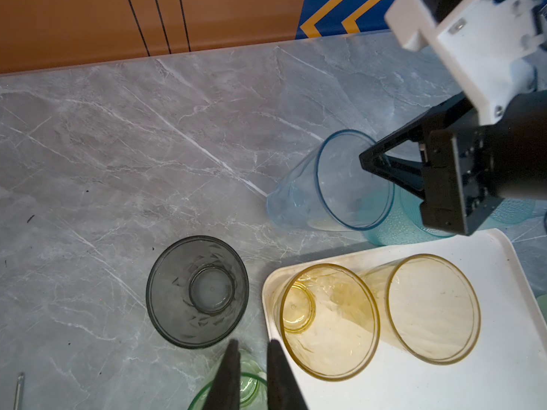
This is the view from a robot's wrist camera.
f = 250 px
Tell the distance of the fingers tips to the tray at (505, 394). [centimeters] 44.1 cm
